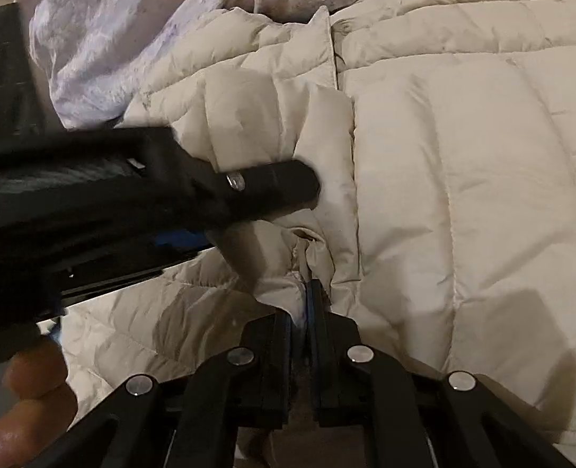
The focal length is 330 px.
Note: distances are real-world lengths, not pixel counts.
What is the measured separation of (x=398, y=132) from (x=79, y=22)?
1.572 ft

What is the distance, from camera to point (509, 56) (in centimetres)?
12.7

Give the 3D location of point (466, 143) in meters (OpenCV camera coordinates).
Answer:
(0.072, -0.036, 0.114)

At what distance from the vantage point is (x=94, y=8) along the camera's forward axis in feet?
0.989

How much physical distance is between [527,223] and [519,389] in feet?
0.189

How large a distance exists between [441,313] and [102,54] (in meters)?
0.493

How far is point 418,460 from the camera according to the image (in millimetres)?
44

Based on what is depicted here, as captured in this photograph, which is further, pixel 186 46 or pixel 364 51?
pixel 186 46

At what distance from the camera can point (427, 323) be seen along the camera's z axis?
10.0 centimetres

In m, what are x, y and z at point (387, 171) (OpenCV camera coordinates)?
(0.039, -0.024, 0.122)

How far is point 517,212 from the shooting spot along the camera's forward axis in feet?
0.310

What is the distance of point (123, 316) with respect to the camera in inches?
7.90

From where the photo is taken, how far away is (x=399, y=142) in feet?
0.406

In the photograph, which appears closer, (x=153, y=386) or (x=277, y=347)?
(x=153, y=386)

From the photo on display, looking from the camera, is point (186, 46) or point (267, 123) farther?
point (186, 46)

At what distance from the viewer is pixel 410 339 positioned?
0.335 feet

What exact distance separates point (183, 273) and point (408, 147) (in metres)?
0.126
